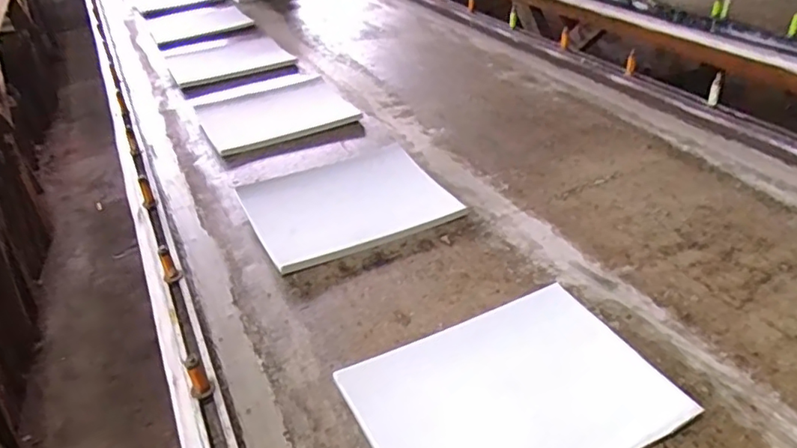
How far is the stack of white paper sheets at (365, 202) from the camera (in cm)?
83.7
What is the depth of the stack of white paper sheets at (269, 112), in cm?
113.2
